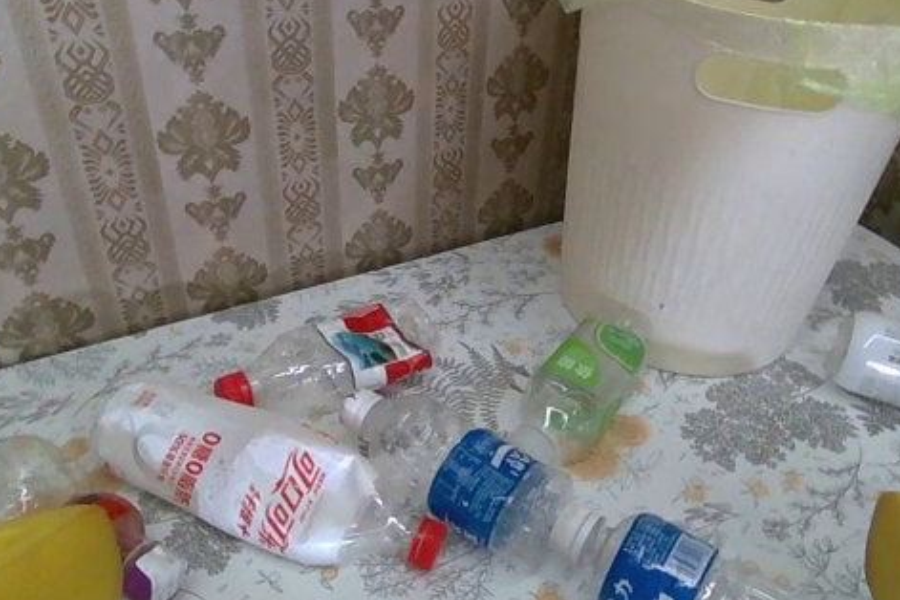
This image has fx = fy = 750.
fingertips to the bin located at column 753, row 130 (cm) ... 43.5
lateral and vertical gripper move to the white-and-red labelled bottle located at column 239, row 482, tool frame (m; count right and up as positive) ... [-0.145, -0.245]
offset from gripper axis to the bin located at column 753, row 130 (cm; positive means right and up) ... [17.6, -5.8]
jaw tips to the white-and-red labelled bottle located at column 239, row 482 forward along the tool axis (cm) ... 28.0
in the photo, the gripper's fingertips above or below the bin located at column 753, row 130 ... below
